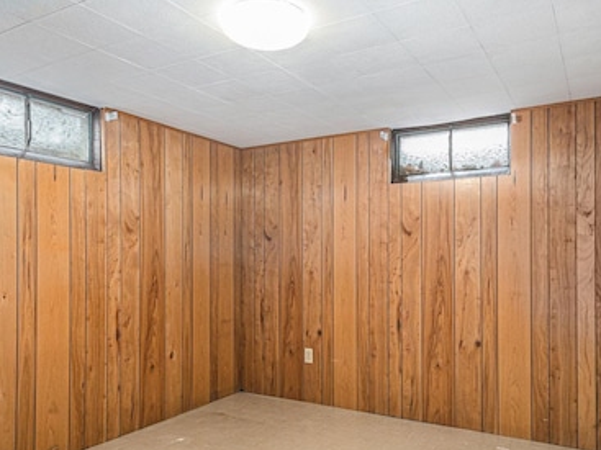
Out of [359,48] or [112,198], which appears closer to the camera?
[359,48]

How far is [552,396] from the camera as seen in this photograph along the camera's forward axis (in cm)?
314

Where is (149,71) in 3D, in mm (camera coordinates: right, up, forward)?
(-798, 812, 2674)

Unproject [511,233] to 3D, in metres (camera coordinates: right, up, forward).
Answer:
(1.41, -0.06, 3.33)

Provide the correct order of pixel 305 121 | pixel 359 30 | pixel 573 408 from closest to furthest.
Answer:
pixel 359 30 < pixel 573 408 < pixel 305 121

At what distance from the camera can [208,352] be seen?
4.13m

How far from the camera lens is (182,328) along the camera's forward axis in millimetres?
3889

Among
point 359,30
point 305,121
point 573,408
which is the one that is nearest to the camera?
point 359,30

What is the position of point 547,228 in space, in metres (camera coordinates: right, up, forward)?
(1.60, -0.02, 3.21)

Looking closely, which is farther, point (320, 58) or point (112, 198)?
point (112, 198)

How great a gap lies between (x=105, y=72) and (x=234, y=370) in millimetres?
2784

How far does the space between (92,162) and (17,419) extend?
63.4 inches

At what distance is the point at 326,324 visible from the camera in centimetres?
406

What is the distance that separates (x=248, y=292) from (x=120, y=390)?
1.45 meters

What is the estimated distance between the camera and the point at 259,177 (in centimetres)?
446

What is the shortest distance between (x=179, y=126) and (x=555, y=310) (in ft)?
9.64

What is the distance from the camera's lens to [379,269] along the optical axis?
3832mm

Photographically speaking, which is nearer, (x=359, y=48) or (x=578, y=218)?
(x=359, y=48)

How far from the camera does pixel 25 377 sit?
9.22 ft

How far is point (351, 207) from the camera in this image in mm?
3988

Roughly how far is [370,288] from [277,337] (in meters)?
0.99

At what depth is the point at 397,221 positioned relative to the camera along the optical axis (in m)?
3.77

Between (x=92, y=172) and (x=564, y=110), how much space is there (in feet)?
9.99
